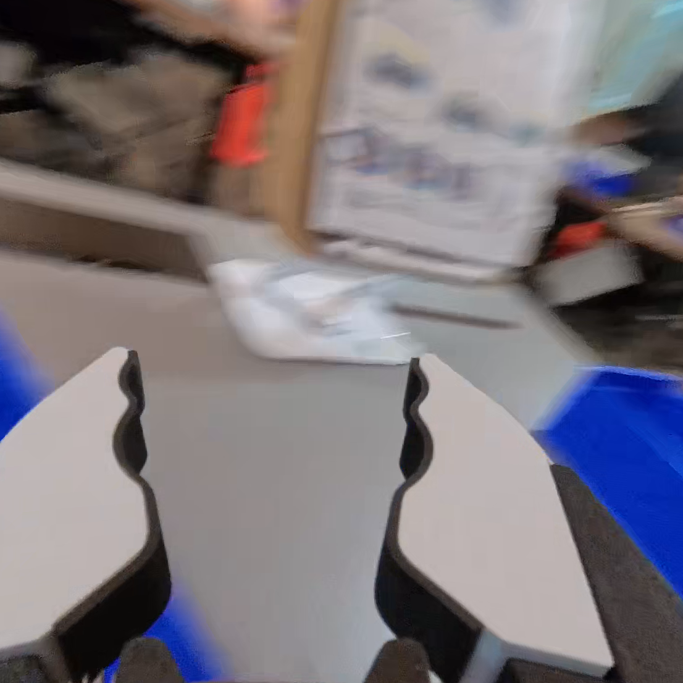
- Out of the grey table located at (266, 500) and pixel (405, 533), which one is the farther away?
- the grey table located at (266, 500)
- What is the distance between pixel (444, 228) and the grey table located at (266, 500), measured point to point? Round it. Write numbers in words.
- twelve inches
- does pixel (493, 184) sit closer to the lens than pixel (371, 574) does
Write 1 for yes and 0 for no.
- 0
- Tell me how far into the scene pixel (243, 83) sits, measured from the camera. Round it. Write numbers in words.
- seventy-five inches
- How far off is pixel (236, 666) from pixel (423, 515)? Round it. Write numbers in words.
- ten inches
